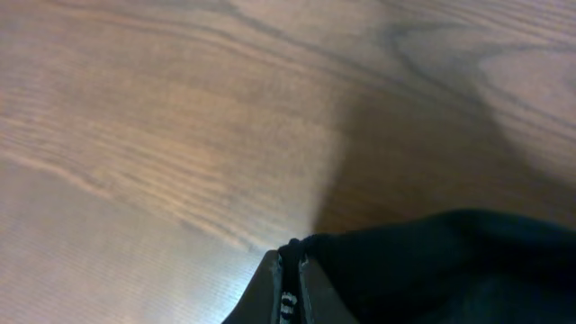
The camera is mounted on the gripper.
From the camera's point of view, which is nearer: the surface at x=90, y=30 or the surface at x=517, y=305?
The surface at x=517, y=305
Distance from camera to the surface at x=416, y=183: does it exceed 20 inches?
No
How far does the surface at x=425, y=125 lie from the point of view of this shot (inches)?
11.3 inches
camera to the surface at x=264, y=202 distance pls
Measure in inches.
11.7 inches
What distance separates the surface at x=437, y=104 from the camera (inches)?
11.3 inches
Checking: how far is the surface at x=81, y=157 from my camera right now (inches)?
13.0 inches
Tell me the distance between the surface at x=416, y=183 and the surface at x=437, y=104. Measure in inches.
3.2 inches
Give the 3D distance separating the surface at x=264, y=202 and the surface at x=81, y=157. Measure in inches.
8.6 inches
